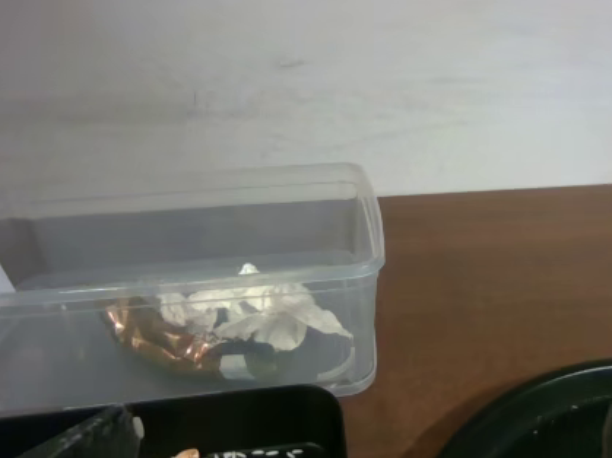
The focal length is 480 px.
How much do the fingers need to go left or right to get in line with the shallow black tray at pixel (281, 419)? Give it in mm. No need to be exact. Best guess: 56 mm to the left.
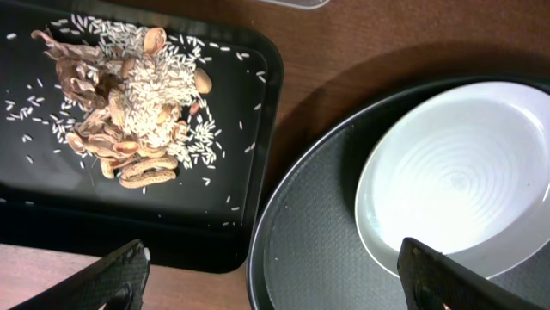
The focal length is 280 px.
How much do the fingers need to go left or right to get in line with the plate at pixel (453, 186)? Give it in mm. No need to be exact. Best guess: 162 mm to the right.
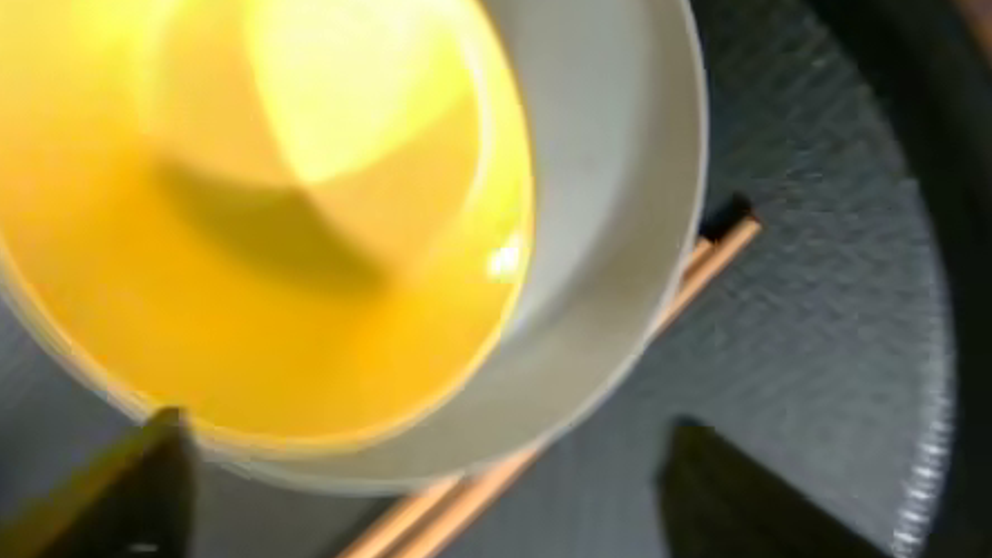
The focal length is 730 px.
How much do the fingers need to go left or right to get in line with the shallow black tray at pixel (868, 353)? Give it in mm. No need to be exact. Best guess: 106 mm to the right.
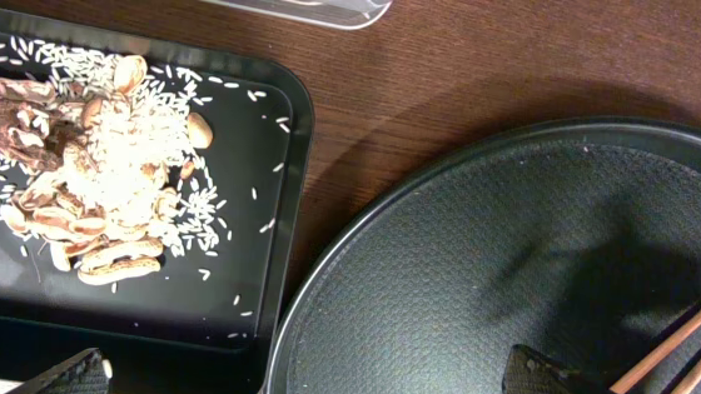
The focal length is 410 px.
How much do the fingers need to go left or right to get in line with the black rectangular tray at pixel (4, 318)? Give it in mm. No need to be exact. Best guess: 191 mm to the left.
